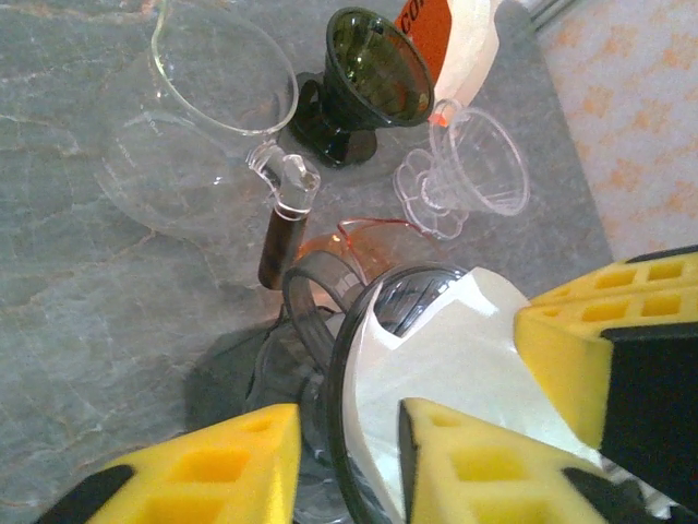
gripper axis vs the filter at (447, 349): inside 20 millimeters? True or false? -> false
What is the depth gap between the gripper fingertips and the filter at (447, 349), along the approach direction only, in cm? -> approx. 4.2 centimeters
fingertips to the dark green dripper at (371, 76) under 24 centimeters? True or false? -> false
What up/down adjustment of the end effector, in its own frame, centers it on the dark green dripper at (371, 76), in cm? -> up 5.5 centimeters
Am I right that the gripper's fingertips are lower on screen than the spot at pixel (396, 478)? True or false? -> false
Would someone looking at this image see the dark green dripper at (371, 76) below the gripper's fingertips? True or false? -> false
